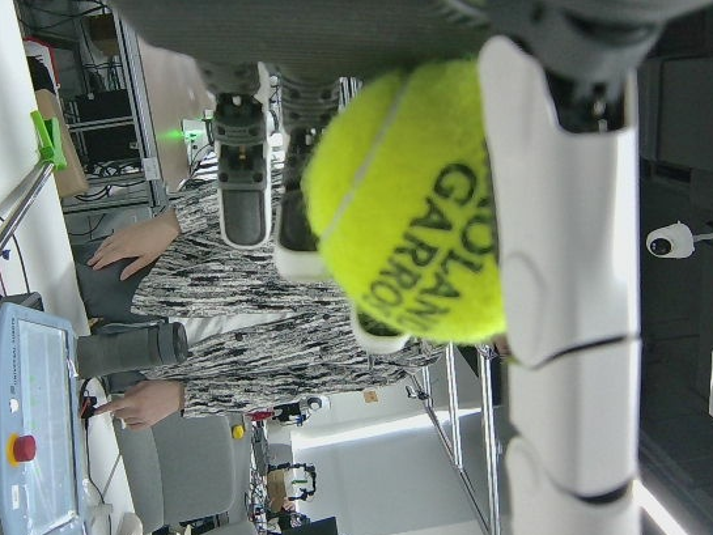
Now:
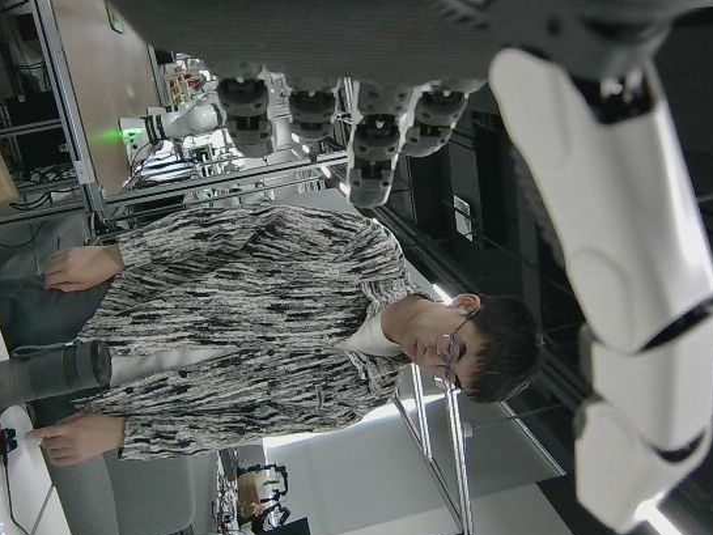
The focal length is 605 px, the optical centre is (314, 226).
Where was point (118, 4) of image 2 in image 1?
on the gripper
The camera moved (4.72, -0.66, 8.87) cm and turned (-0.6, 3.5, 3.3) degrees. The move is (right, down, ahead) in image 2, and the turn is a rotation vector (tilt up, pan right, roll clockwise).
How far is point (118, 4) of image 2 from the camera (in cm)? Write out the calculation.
Same point in image 1: it moves with the camera, so can't triangulate
Estimated depth ≈ 8.9 cm
